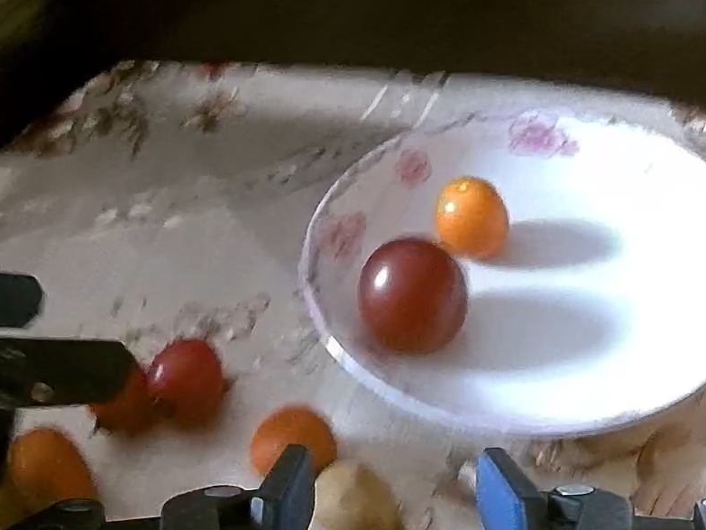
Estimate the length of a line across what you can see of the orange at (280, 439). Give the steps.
Physical span ≈ 2.7 cm
Edges: (251, 441), (334, 436)
Span in pixels = √((334 - 251)² + (441 - 436)²) = 83 px
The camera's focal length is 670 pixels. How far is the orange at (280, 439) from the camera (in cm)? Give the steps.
Depth = focal length · physical span / span in pixels = 670 · 2.7 / 83 = 21.8 cm
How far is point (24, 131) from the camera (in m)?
0.39
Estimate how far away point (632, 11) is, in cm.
29.3
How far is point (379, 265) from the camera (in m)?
0.23
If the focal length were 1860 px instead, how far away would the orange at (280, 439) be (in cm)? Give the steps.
Depth = focal length · physical span / span in pixels = 1860 · 2.7 / 83 = 60.5 cm
